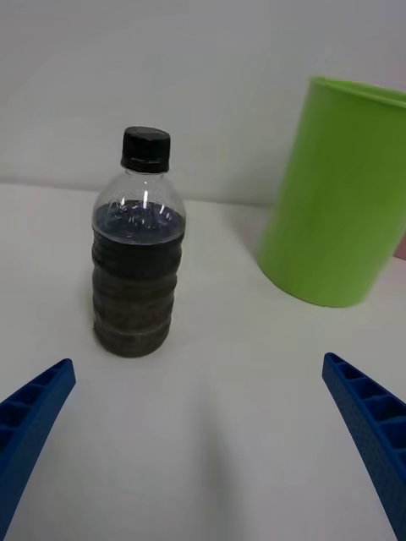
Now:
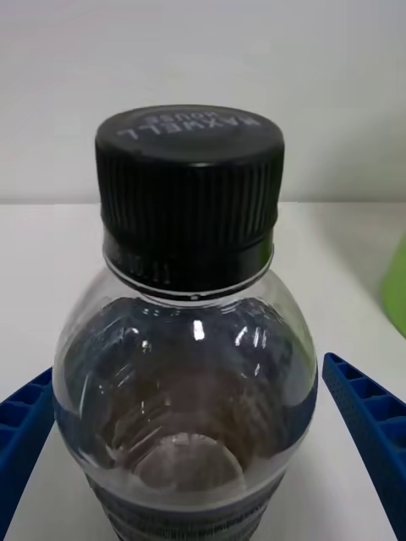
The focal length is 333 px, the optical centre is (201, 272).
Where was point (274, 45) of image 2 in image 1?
[203, 98]
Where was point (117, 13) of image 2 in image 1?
[105, 67]
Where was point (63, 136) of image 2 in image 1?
[56, 139]
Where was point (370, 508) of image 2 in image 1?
[228, 338]
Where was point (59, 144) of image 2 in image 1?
[52, 144]
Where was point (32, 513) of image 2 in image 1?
[49, 331]
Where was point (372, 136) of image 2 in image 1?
[267, 162]
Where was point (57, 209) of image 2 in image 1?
[45, 190]
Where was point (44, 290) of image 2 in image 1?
[41, 237]
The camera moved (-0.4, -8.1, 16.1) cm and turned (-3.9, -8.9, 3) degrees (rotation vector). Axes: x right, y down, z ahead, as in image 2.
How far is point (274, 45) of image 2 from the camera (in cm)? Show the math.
In image 1: (203, 98)
Lens distortion: small
Without the rotation = (203, 98) rotated by (3.9, 8.9, -3) degrees = (246, 65)
Shift in x = 246 − 274 = -28 px
Pixels from centre = 246 − 201 = 45 px
Depth = (focal length × move right − pixels from centre × move ahead) ÷ shift = (333 × (-0.4) − 45 × 16.1) ÷ (-28) = (-133.2 − 724.5) ÷ (-28) = -857.7 ÷ (-28) = 30.6 cm
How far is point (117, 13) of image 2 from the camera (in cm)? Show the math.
In image 1: (105, 67)
Lens distortion: small
Without the rotation = (105, 67) rotated by (3.9, 8.9, -3) degrees = (145, 46)
Shift in y = 46 − 13 = 33 px
Pixels from centre = 46 − 272 = -226 px
Depth = (focal length × move down − pixels from centre × move ahead) ÷ shift = (333 × (-8.1) − (-226) × 16.1) ÷ 33 = (-2697.3 − (-3638.6)) ÷ 33 = 941.3 ÷ 33 = 28.5 cm
